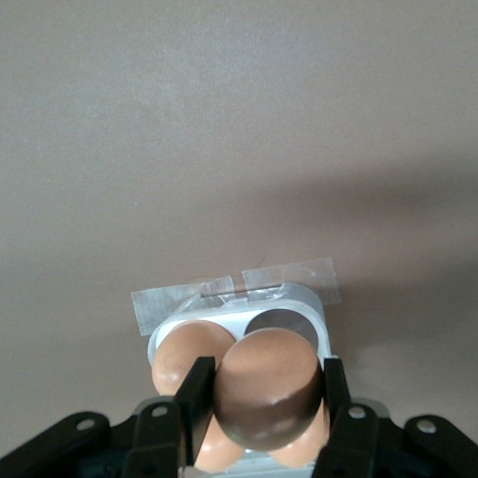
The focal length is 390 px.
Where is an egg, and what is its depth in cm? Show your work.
Location: (268, 387)
Endpoints: (267, 328), (267, 450)
Apparent size = 450 - 328 = 122 px
True size ≈ 4.5 cm
Distance from the camera = focal length * true size / apparent size = 390 * 4.5 / 122 = 14.4 cm
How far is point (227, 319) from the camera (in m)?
0.218
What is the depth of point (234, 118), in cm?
22.1
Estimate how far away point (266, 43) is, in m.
0.210
